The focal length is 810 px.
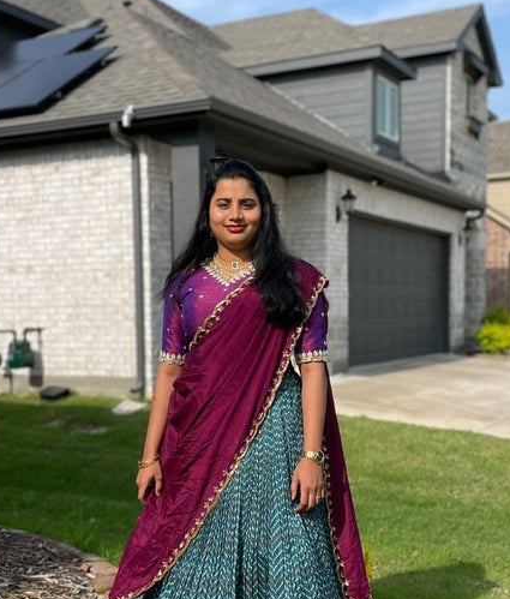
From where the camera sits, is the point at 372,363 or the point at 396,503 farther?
the point at 372,363

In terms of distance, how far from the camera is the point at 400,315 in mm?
15121

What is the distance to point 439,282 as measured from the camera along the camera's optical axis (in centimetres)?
1700

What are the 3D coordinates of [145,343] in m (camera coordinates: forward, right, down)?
(9.78, -1.31, 0.53)

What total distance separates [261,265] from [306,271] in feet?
0.58

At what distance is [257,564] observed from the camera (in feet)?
8.84

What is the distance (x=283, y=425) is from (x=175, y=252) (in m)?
7.32

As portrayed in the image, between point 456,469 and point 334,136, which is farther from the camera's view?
point 334,136

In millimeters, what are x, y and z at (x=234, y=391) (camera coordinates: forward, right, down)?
(2762, -69, 314)

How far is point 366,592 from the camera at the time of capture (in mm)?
2852

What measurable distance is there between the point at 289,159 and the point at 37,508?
687cm

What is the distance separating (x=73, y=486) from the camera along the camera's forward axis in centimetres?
648

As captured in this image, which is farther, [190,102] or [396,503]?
[190,102]

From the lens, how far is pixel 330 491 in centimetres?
287

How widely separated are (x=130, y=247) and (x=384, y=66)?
820 centimetres

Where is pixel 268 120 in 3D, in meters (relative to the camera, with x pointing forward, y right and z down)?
(9.90, 0.16, -2.17)

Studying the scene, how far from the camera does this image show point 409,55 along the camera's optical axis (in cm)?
1798

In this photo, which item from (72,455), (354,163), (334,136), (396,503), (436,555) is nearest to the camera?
(436,555)

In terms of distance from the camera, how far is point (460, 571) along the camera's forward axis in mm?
4560

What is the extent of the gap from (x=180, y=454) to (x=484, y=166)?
1878 cm

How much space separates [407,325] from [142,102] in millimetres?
7856

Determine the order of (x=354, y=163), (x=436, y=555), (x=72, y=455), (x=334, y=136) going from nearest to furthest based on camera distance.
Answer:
(x=436, y=555)
(x=72, y=455)
(x=354, y=163)
(x=334, y=136)

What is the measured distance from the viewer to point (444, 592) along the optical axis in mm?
4218
